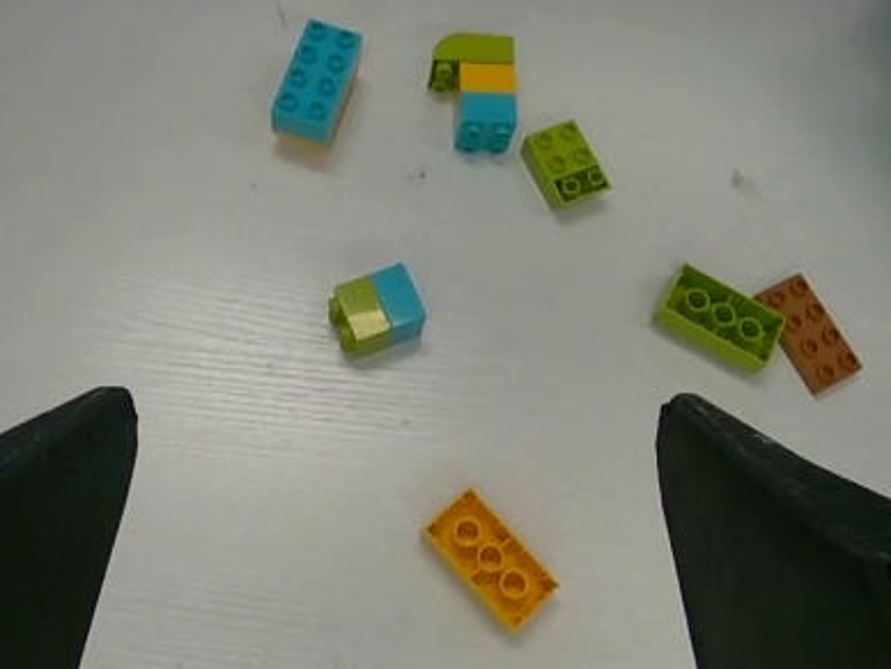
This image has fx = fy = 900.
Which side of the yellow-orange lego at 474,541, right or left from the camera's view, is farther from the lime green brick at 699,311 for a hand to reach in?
left
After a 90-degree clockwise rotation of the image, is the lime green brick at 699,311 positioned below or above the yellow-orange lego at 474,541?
below
